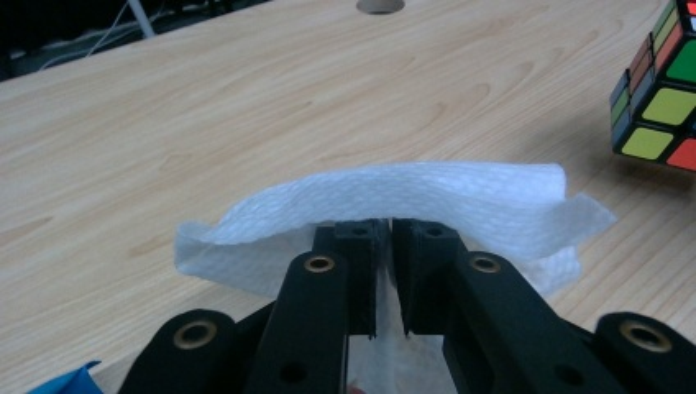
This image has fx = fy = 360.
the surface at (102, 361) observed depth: 15.2 cm
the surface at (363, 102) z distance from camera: 25.9 cm
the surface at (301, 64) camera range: 29.9 cm
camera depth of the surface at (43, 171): 23.2 cm
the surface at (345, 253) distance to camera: 8.0 cm
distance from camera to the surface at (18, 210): 21.1 cm
